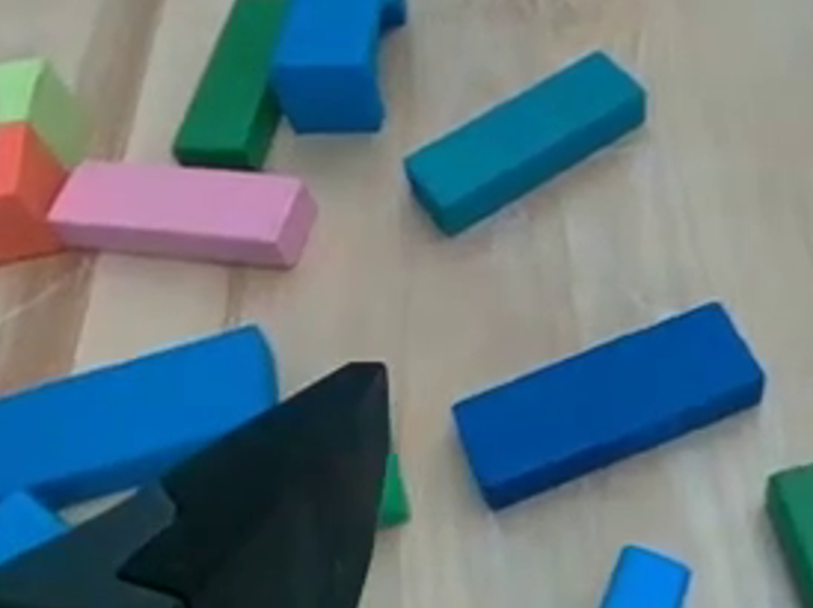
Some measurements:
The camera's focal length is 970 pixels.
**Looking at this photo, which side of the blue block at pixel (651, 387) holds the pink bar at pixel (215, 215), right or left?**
left

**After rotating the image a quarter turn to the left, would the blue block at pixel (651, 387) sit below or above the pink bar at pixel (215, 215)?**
above

